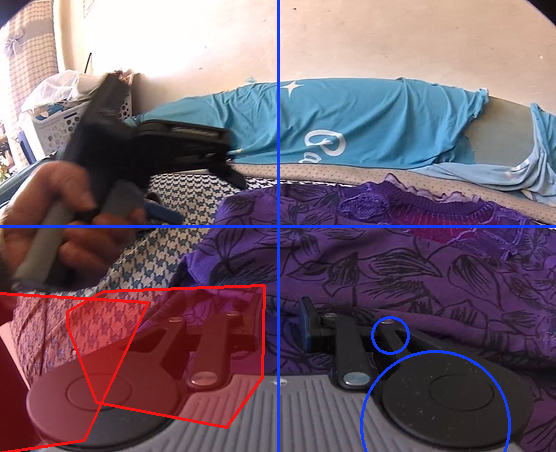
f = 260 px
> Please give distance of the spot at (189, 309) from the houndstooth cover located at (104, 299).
4.9 inches.
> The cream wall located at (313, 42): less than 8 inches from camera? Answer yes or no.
No.
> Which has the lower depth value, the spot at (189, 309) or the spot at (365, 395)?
The spot at (365, 395).
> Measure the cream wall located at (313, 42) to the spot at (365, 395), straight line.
22.5 inches.
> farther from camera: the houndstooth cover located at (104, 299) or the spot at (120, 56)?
The spot at (120, 56).
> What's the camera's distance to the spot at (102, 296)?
10.0 inches.
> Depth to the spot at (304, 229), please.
10.4 inches.
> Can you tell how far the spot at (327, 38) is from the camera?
15.5 inches.
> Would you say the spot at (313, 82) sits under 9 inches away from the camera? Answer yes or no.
No.
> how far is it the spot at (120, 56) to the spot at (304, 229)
39.2 inches.
